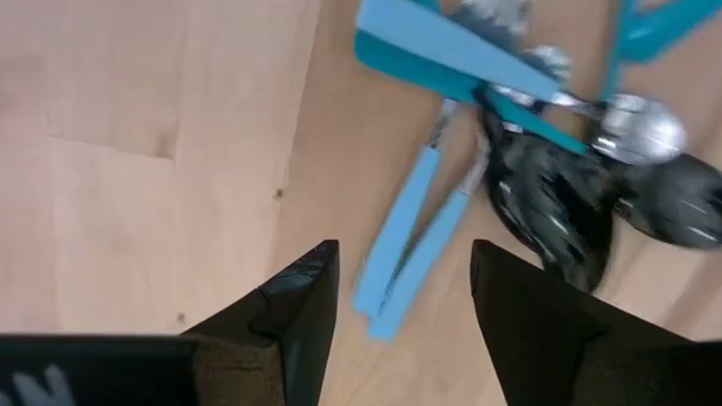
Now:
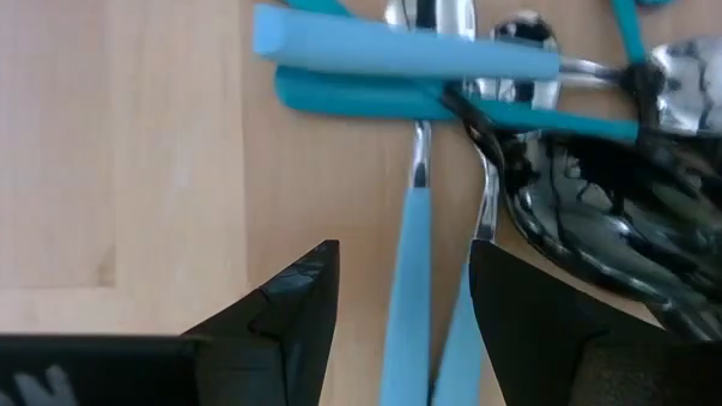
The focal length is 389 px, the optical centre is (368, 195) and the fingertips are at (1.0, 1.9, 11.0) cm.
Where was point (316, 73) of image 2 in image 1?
[393, 47]
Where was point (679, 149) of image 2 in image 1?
[601, 165]
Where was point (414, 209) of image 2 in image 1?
[425, 163]
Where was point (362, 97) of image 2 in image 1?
[420, 73]
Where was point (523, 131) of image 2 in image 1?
[517, 133]
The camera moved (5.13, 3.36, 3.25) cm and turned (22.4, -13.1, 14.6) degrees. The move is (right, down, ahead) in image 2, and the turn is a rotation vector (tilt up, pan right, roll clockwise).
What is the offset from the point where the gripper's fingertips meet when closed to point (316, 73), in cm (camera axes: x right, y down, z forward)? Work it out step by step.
Match in image 1: (393, 47)
Lens distortion: small
Without the rotation = (393, 47) rotated by (-22.4, 13.1, -14.6) degrees = (462, 190)
Shift in x = 462 - 316 = 146 px
Pixels from centre = 462 - 368 = 94 px
Depth = (focal length * move right - pixels from centre * move ahead) / shift = (389 * 5.13 - 94 * 3.25) / 146 = (1995.57 - 305.5) / 146 = 1690.07 / 146 = 11.6 cm
Right of the camera = (x - centre x) * depth / focal length = (316 - 368) * 11.6 / 389 = -1.6 cm
Down from the camera = (y - centre y) * depth / focal length = (73 - 195) * 11.6 / 389 = -3.6 cm
Offset = (right, down, depth) - fingertips = (-1.6, -3.6, 11.6) - (1.0, 1.9, 11.0) = (-2.6, -5.5, 0.6) cm
Between the fingers? no
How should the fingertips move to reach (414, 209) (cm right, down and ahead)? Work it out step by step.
Match in image 1: (425, 163)
Lens distortion: small
Without the rotation = (425, 163) rotated by (-22.4, 13.1, -14.6) degrees = (535, 293)
Shift in x = 535 - 414 = 121 px
Pixels from centre = 535 - 368 = 167 px
Depth = (focal length * move right - pixels from centre * move ahead) / shift = (389 * 5.13 - 167 * 3.25) / 121 = (1995.57 - 542.75) / 121 = 1452.82 / 121 = 12.0 cm
Right of the camera = (x - centre x) * depth / focal length = (414 - 368) * 12.0 / 389 = 1.4 cm
Down from the camera = (y - centre y) * depth / focal length = (209 - 195) * 12.0 / 389 = 0.4 cm
Offset = (right, down, depth) - fingertips = (1.4, 0.4, 12.0) - (1.0, 1.9, 11.0) = (0.4, -1.5, 1.0) cm
Between the fingers? no
